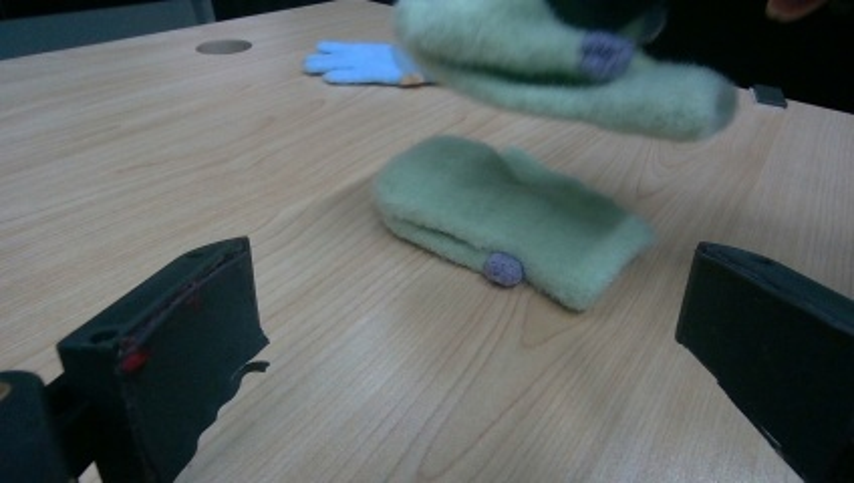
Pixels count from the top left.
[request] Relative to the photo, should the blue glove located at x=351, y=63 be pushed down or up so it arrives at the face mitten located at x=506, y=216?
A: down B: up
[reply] A
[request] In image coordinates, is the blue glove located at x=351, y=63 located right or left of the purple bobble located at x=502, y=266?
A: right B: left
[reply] B
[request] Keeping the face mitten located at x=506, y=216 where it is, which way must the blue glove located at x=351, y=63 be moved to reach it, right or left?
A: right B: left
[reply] A
